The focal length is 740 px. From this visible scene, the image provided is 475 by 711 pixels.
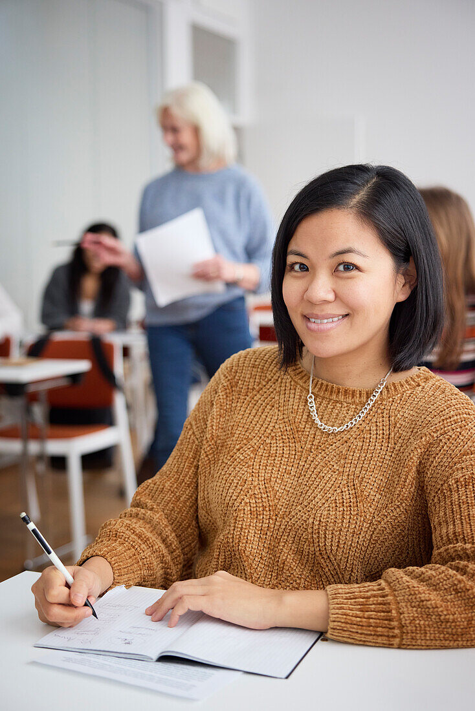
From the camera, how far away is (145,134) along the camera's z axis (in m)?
6.02

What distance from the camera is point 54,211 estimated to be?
5.13 m

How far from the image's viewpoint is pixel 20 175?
15.8ft

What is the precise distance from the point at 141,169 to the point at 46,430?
3474 mm

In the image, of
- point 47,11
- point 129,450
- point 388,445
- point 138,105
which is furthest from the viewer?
point 138,105

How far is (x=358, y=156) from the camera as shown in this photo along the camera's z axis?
20.6 feet

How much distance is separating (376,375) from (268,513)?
10.2 inches

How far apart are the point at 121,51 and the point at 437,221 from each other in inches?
171

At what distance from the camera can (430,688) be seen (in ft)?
2.40

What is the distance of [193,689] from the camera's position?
73 centimetres

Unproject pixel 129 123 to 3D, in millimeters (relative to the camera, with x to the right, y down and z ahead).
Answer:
(-847, -1814, 5820)

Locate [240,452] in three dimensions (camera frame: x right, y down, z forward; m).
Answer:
(0.00, 0.15, 1.12)

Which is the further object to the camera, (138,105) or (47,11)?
(138,105)

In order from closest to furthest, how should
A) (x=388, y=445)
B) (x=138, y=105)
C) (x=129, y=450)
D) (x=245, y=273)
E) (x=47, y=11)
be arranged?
(x=388, y=445) < (x=245, y=273) < (x=129, y=450) < (x=47, y=11) < (x=138, y=105)

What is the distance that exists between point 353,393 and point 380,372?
5 cm

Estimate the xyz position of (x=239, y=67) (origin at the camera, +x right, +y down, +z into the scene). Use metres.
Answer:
(0.02, -2.69, 6.95)

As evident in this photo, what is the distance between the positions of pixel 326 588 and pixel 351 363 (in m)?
0.35

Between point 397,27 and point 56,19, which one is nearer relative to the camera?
point 56,19

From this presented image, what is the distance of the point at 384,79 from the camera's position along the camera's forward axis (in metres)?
6.23

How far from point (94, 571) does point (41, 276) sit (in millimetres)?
4309

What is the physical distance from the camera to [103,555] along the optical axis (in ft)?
3.43

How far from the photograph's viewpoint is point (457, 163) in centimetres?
592

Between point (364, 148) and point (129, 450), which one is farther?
point (364, 148)
